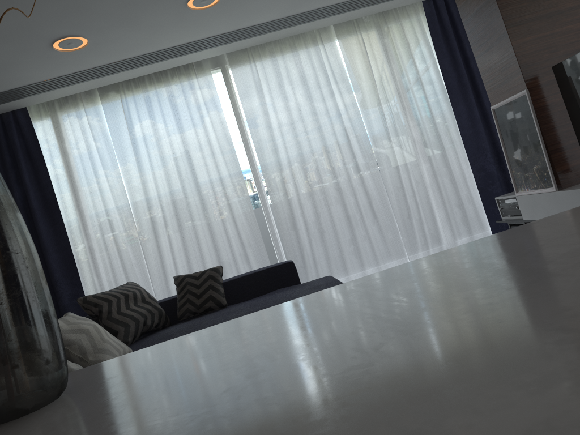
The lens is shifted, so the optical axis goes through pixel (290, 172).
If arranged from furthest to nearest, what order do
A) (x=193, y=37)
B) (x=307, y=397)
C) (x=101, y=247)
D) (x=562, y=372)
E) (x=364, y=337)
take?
1. (x=101, y=247)
2. (x=193, y=37)
3. (x=364, y=337)
4. (x=307, y=397)
5. (x=562, y=372)

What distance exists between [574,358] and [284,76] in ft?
15.9

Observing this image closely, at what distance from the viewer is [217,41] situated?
449 cm

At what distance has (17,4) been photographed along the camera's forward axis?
9.85 feet

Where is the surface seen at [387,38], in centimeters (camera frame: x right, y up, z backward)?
(100, 137, -510)

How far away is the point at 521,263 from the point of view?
1.56ft

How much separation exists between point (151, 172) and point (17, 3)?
2.09 meters

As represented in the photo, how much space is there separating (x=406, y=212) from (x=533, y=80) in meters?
1.89

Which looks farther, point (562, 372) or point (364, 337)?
point (364, 337)

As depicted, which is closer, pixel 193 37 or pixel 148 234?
pixel 193 37

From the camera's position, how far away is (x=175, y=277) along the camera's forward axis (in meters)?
4.11

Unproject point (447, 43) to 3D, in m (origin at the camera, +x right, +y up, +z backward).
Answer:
(1.61, 1.33, -5.13)

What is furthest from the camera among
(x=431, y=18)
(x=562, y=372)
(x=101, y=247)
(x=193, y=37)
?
(x=431, y=18)

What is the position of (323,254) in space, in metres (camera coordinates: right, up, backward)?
(0.32, -0.78, -4.80)

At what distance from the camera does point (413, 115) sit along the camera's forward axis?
198 inches

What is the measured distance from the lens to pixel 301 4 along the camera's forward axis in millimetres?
4276

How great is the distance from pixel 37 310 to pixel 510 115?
582 cm

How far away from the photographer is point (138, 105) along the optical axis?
16.0 ft

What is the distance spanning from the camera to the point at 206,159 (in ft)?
15.9

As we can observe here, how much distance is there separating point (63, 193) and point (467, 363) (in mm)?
4968

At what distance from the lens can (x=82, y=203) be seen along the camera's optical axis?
4.71m

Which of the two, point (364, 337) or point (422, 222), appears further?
point (422, 222)

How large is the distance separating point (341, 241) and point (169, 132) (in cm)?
197
